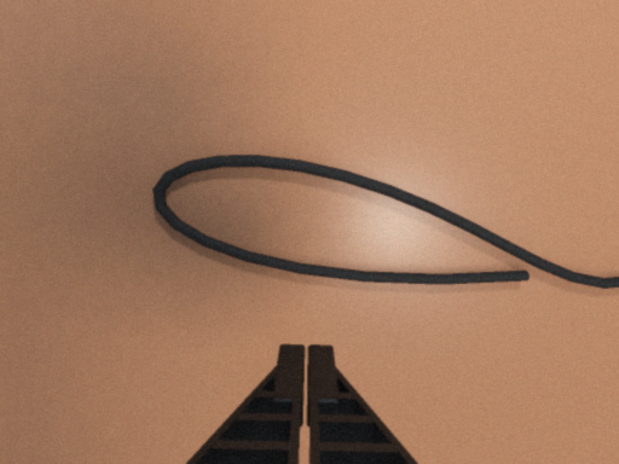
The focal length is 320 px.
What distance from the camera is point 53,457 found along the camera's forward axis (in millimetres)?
198

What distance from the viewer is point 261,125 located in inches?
6.02

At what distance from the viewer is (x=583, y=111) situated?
15.5cm

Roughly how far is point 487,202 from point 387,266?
2.39 inches

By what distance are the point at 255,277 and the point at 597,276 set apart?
18.8 centimetres

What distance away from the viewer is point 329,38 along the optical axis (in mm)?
145

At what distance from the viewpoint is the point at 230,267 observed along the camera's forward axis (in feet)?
0.559

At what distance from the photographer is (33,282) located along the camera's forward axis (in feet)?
0.556

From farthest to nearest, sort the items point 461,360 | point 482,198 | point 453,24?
1. point 461,360
2. point 482,198
3. point 453,24

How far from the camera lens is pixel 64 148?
15.3 cm

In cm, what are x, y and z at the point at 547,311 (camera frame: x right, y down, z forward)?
(13.5, 4.5, 18.2)

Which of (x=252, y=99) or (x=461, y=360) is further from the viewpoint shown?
(x=461, y=360)

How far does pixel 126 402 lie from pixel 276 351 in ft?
0.313

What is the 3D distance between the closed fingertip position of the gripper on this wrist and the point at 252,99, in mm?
115

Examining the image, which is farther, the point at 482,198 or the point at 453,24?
the point at 482,198

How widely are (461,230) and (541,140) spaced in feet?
0.187

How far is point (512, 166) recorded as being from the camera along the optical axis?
161mm

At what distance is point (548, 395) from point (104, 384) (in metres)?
0.266

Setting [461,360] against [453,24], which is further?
[461,360]

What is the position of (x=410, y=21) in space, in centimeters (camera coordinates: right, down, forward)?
(4.5, -9.5, 14.4)

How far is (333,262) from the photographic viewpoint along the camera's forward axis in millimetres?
171

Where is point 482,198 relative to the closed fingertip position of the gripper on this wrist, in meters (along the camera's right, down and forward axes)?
(0.090, -0.058, 0.057)

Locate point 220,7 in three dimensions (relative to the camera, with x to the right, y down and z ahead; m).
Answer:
(-0.039, -0.098, 0.141)

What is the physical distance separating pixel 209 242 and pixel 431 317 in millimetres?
128

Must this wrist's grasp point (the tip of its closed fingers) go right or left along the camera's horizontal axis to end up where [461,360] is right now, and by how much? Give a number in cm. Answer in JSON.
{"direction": "right", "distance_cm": 9.0}

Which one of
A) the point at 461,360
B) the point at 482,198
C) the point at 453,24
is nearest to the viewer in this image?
the point at 453,24
